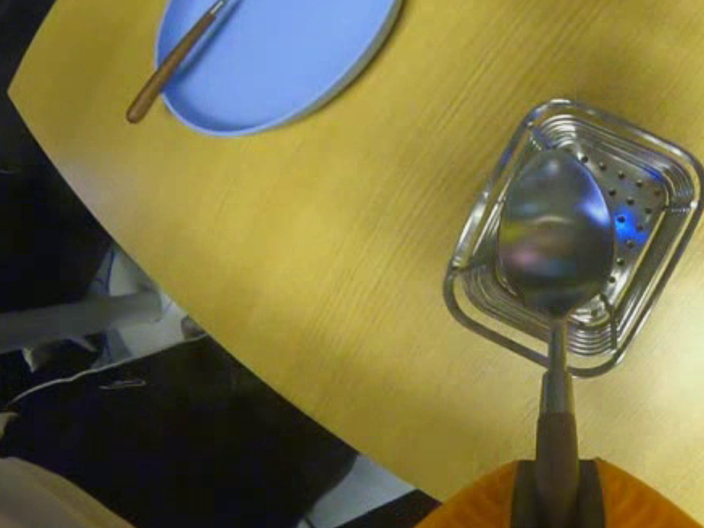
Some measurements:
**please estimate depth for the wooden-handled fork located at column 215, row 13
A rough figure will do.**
342 mm.

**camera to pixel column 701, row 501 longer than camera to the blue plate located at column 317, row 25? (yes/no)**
No.

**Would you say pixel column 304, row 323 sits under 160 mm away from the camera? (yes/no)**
No.

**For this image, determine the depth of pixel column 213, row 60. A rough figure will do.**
361 mm.

